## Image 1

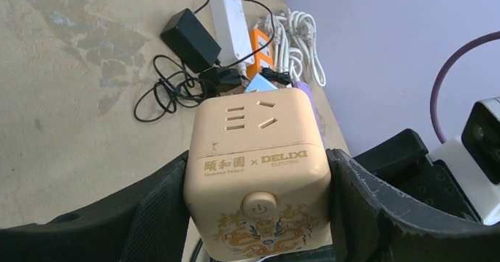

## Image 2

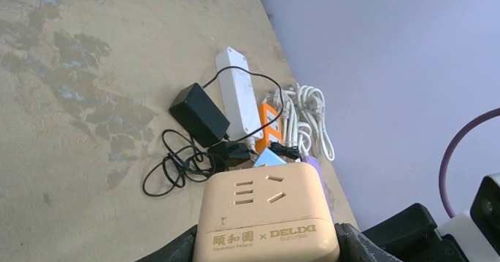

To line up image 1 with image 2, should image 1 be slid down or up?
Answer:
down
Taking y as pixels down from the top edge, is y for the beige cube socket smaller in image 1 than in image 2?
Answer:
yes
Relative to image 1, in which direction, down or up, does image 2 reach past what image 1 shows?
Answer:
up
